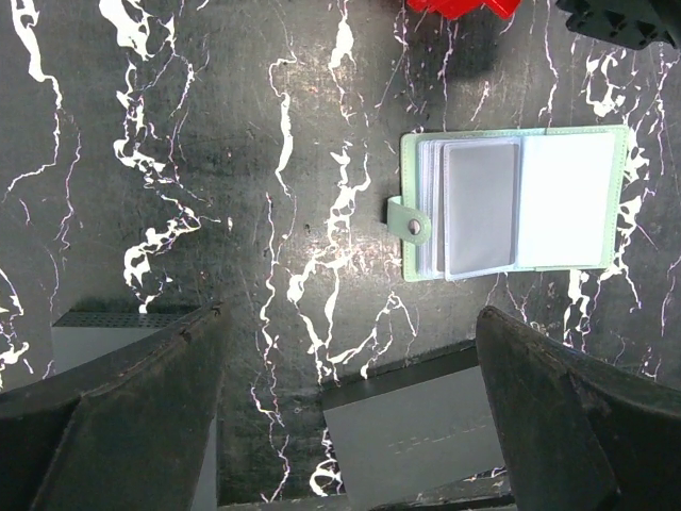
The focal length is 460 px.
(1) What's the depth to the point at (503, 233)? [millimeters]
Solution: 318 millimeters
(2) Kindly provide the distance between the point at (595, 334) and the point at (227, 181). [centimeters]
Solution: 31.6 centimeters
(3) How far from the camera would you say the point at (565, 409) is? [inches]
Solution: 3.4 inches
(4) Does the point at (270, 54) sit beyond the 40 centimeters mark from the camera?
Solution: Nope
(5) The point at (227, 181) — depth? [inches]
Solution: 11.8 inches
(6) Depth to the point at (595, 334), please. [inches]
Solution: 14.7 inches
